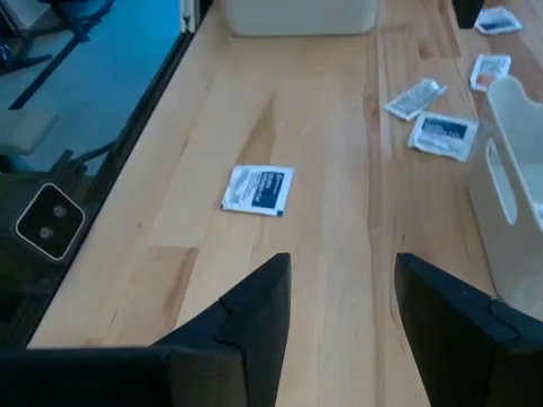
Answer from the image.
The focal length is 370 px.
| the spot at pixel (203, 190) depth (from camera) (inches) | 12.2 |
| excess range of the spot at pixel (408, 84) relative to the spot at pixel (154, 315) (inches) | 4.0 |
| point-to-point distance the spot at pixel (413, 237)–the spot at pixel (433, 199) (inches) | 1.5 |
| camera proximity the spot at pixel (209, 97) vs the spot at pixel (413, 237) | spot at pixel (413, 237) |
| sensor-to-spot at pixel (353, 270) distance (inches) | 9.5 |
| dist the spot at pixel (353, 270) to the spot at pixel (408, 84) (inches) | 8.4 |
